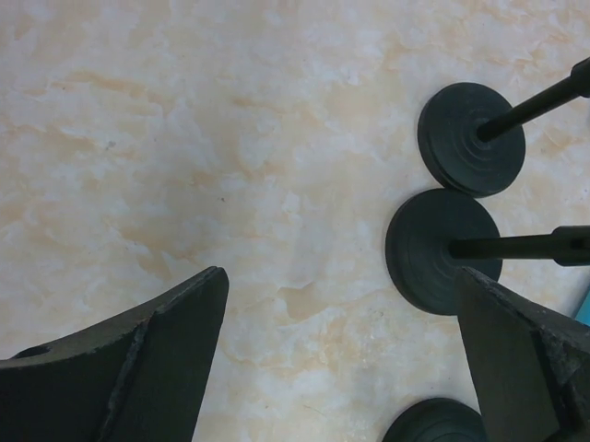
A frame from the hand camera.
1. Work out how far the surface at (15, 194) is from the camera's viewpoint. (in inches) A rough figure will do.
12
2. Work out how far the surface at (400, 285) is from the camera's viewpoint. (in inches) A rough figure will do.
13
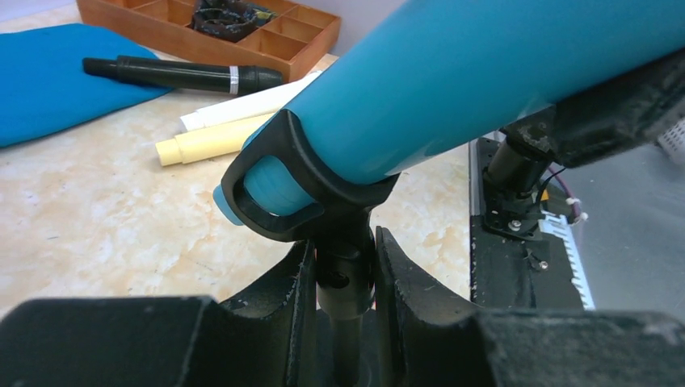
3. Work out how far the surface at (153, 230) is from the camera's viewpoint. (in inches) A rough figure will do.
12
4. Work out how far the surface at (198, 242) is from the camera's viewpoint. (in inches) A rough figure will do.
12
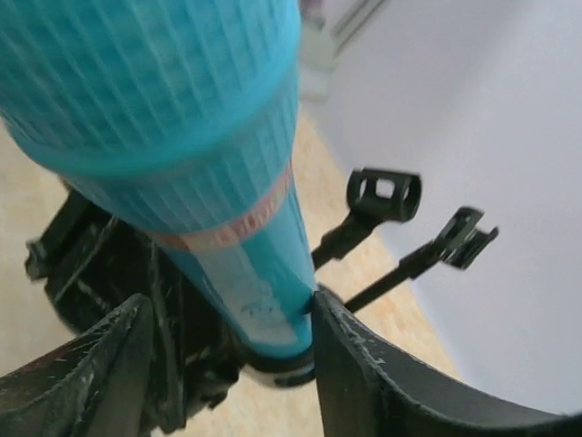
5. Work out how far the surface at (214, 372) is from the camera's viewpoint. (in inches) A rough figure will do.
8
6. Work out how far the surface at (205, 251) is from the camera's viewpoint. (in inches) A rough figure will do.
4
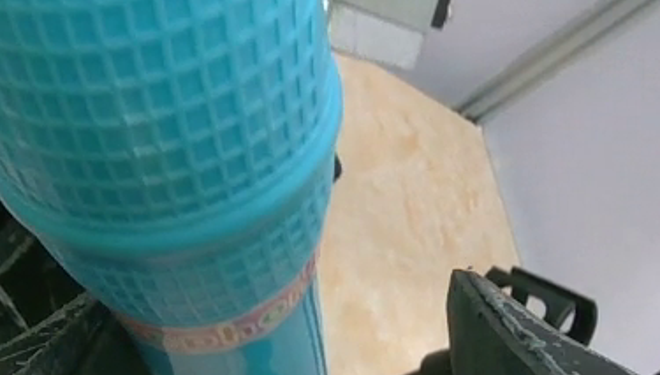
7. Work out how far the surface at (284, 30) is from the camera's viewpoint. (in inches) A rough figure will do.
3
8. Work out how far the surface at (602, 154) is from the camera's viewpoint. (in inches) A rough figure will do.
33
